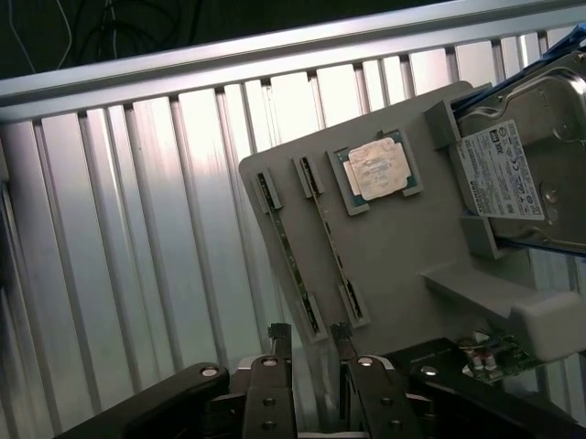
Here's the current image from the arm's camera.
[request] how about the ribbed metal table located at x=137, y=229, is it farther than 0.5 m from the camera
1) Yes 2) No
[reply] 2)
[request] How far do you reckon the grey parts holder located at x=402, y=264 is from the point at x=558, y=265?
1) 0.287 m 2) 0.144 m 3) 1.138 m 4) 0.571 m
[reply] 2)
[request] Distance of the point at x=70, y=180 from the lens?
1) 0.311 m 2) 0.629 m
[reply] 1)
